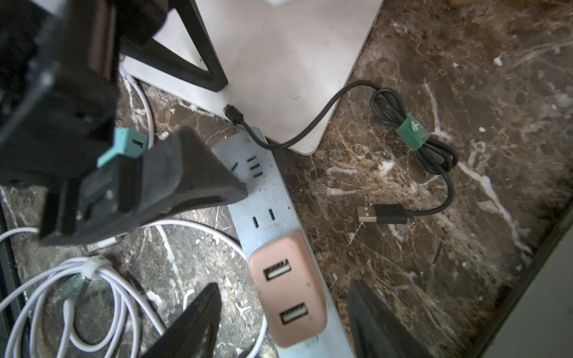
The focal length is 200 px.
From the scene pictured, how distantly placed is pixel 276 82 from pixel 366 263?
0.15m

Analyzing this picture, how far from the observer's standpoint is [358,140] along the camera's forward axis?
0.17m

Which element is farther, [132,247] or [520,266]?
[132,247]

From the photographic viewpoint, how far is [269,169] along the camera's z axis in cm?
14.7

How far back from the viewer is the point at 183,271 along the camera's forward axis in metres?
0.17

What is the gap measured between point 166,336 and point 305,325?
0.173ft

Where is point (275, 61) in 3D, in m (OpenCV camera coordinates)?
(-0.008, -0.094, 0.175)

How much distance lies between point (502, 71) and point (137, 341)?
1.189 feet

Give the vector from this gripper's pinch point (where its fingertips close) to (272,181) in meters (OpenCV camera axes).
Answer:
(-0.009, -0.048, 0.049)

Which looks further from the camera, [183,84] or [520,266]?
[183,84]

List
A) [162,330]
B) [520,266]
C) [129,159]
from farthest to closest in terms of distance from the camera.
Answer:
1. [162,330]
2. [520,266]
3. [129,159]

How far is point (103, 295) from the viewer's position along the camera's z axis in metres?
0.18

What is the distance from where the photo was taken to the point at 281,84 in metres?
0.17

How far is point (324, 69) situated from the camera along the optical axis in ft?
0.55

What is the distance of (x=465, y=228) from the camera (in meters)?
0.15

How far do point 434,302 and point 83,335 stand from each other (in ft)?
0.95

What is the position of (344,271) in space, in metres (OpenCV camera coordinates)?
(0.046, 0.067, 0.154)

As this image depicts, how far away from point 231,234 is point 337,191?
3.77 inches

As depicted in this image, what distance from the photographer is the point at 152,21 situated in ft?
0.28

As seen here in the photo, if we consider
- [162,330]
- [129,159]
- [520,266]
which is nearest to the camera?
[129,159]

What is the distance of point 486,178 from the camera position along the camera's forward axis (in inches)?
5.92

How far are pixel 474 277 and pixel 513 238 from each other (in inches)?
1.50

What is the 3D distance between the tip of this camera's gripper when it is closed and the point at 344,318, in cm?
8.4

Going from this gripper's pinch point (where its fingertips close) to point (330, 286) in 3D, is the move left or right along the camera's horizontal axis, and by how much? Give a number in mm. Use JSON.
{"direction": "right", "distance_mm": 34}

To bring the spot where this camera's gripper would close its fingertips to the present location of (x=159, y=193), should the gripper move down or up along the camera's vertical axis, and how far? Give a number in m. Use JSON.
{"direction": "up", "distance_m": 0.046}

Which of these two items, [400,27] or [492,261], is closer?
[492,261]

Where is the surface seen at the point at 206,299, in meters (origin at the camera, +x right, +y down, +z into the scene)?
(-0.032, 0.046, 0.081)
